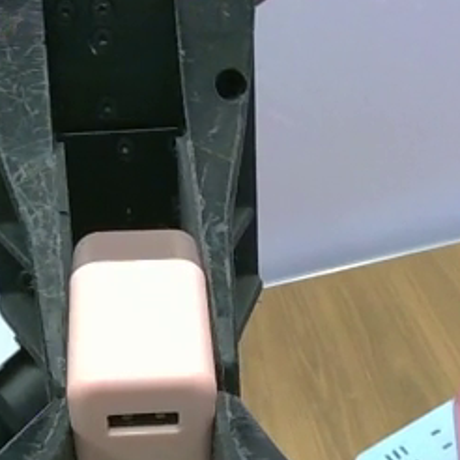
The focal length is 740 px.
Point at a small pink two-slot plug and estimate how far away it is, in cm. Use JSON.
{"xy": [139, 341], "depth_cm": 12.9}
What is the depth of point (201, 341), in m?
0.131
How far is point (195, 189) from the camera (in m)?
0.177
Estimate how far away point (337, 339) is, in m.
0.702
